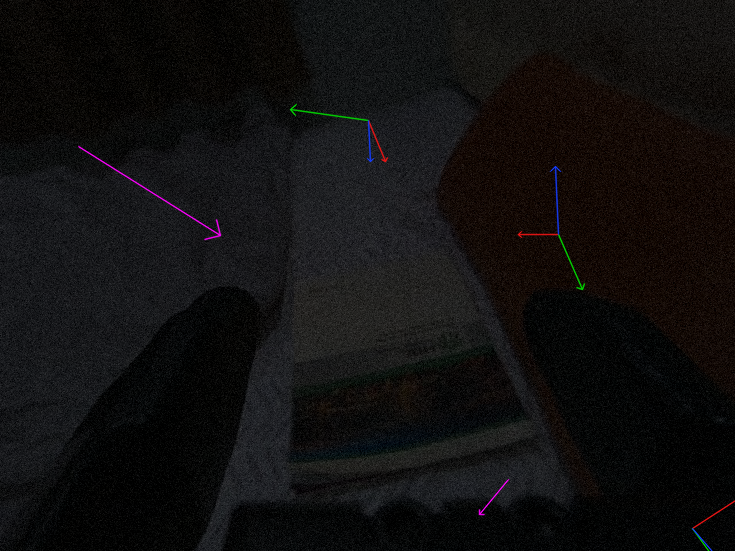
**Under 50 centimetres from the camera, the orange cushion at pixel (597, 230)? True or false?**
true

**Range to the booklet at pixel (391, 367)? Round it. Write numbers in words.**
forty-six centimetres

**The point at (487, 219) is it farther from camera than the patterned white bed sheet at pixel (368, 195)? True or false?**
false

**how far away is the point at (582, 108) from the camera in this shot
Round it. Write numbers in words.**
forty-one centimetres

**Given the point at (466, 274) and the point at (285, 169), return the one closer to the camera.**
the point at (466, 274)

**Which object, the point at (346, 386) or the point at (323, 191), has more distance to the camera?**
the point at (323, 191)

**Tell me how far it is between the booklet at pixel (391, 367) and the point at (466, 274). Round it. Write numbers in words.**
sixteen centimetres

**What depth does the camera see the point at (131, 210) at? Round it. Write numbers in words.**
eighty-seven centimetres

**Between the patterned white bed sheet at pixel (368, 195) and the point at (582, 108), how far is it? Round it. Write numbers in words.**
forty-one centimetres

